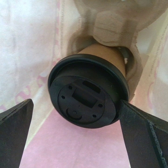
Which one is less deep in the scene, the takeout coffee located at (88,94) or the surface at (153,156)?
the surface at (153,156)
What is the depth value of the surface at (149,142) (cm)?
8.8 cm
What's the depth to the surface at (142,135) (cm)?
9.8 cm
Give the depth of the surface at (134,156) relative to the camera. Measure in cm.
11.0 cm
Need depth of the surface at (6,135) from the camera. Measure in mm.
92 mm
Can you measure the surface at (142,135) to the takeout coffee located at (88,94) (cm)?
6.8 cm
